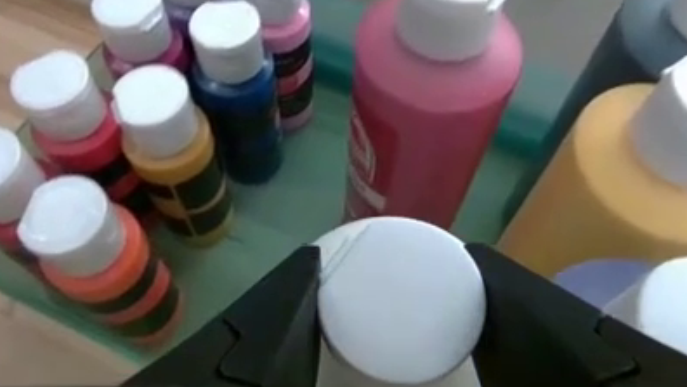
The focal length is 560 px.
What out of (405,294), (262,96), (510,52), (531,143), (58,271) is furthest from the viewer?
(531,143)

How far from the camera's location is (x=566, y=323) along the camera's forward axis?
0.236 ft

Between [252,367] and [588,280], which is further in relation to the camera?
[588,280]

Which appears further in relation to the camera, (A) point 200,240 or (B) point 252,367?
(A) point 200,240

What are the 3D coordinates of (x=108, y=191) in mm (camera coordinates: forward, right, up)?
(234, -98, 1)

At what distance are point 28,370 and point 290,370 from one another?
0.733ft

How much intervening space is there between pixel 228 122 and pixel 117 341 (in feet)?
0.35

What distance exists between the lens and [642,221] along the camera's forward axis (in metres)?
0.14

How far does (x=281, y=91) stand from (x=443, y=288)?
0.639 feet

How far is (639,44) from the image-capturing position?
0.542 feet

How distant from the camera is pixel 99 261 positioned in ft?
0.59

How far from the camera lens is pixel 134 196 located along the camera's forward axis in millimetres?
245

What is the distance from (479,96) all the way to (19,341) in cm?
22.6

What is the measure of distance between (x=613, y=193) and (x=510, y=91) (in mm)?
40

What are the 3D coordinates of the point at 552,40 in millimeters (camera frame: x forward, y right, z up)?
(1477, 558, 408)

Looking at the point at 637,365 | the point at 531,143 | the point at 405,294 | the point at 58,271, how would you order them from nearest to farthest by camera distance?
the point at 637,365
the point at 405,294
the point at 58,271
the point at 531,143

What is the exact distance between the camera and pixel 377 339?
0.294 feet

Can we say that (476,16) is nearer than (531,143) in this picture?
Yes

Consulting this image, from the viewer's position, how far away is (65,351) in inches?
9.89

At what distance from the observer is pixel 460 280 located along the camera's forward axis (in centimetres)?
9.4

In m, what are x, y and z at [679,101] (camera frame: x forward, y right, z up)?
(0.122, 0.074, 0.020)

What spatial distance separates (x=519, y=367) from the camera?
79 millimetres

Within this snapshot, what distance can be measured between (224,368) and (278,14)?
0.647ft
